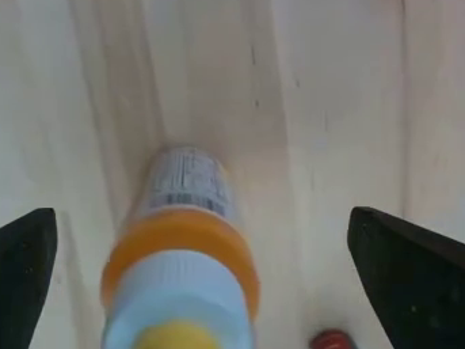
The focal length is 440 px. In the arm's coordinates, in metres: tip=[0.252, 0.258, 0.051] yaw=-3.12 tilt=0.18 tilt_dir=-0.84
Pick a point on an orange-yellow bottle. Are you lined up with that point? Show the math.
Orange-yellow bottle: pixel (178, 281)
Where the gripper would land: (216, 233)
Gap right in the image: about -0.006 m
Gap up in the image: about 0.004 m
Image right, in the arm's axes = (cos(yaw), sin(yaw)) = (cos(-3.12), sin(-3.12)) = (-1.000, -0.022)
Image up, in the arm's axes = (-sin(yaw), cos(yaw)) = (0.022, -1.000)
Move = gap right * image right + gap up * image up = -0.006 * (-1.000, -0.022) + 0.004 * (0.022, -1.000) = (0.006, -0.004) m
Target = tip + move = (0.252, 0.258) + (0.006, -0.004) = (0.258, 0.254) m
Length of the move = sqrt(0.006^2 + (-0.004)^2) = 0.007 m
Lined up (within 0.02 m)? 0.007 < 0.02, so yes
